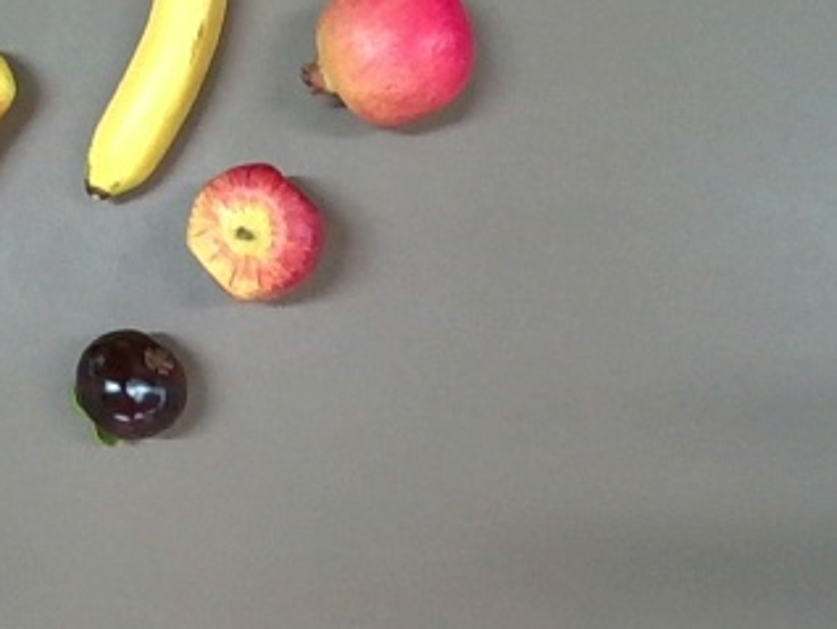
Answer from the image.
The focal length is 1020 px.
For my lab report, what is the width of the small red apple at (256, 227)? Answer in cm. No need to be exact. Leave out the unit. 7
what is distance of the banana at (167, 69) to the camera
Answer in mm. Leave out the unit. 530
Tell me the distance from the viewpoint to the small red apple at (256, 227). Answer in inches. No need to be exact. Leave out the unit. 20
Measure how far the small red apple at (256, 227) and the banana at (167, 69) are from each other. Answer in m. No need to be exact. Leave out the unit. 0.10
